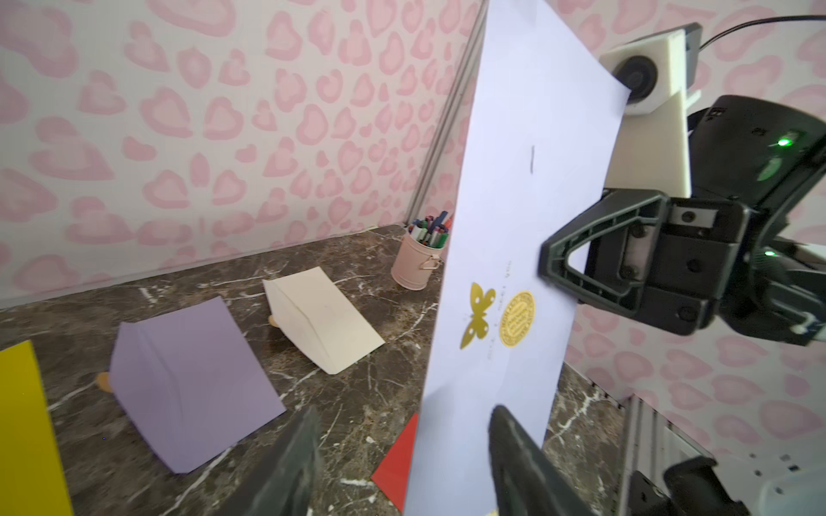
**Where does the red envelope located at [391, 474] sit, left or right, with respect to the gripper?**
left

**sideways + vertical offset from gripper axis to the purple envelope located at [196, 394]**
26.0 centimetres to the left, 22.0 centimetres down

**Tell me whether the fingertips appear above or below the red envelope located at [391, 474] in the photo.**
above

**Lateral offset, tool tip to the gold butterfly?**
3.1 centimetres to the right

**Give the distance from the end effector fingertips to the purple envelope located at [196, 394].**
approximately 39.0 centimetres

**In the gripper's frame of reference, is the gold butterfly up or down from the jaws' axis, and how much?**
1.9 centimetres up

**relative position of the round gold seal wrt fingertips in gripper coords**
5.3 centimetres to the right, 0.3 centimetres up, 4.6 centimetres forward

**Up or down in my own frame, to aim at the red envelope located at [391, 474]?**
down

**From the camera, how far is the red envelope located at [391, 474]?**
approximately 37.0 centimetres

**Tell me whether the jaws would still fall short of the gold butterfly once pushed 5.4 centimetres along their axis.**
nope

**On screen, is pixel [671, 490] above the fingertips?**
nope

